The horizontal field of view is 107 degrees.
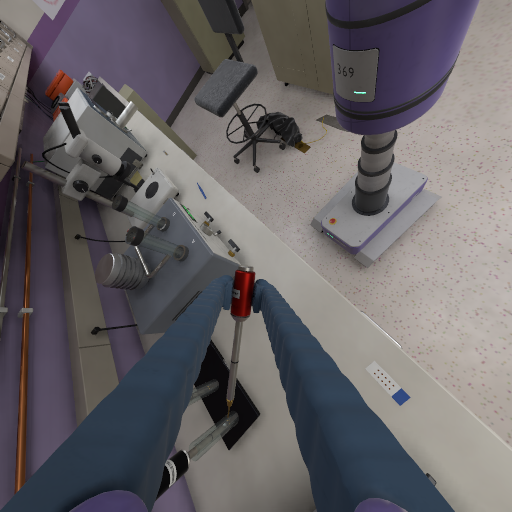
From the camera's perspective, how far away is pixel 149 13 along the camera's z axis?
7.714 feet

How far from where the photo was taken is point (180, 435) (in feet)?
1.774

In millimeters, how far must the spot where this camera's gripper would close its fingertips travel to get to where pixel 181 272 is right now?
262

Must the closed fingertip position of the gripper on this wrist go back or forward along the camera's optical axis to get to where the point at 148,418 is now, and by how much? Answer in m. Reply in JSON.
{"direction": "back", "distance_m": 0.241}

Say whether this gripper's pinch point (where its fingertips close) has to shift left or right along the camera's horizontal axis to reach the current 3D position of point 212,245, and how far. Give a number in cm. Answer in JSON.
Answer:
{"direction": "left", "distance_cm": 9.8}

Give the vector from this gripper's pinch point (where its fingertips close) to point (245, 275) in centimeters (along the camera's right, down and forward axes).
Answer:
(0.5, -2.9, -1.9)

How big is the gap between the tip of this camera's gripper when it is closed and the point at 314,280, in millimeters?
262

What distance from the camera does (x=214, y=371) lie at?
1.748 feet

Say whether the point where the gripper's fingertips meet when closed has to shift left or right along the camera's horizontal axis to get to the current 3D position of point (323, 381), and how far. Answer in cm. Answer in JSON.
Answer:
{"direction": "right", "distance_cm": 5.0}

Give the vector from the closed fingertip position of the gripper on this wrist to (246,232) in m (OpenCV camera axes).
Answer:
(-0.011, -0.137, 0.337)

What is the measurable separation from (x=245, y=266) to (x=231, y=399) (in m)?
0.211

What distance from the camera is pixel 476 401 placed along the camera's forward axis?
0.914 metres

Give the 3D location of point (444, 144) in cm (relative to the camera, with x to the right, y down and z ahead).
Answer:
(127.3, -75.3, 127.2)

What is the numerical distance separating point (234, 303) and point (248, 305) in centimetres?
2.1

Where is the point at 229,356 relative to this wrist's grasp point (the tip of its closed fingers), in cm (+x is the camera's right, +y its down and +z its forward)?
(-5.5, 23.0, 24.3)

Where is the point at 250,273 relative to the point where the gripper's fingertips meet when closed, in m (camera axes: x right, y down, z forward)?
(0.012, -0.032, -0.017)

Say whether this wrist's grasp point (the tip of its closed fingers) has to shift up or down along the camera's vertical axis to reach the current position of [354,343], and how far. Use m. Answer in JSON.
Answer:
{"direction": "down", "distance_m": 0.136}

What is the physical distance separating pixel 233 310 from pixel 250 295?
0.034m

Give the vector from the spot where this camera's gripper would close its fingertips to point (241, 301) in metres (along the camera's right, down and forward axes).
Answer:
(-0.001, 0.009, -0.018)

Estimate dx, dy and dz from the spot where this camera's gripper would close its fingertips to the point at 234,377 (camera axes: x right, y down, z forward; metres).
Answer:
(-0.013, 0.132, -0.003)
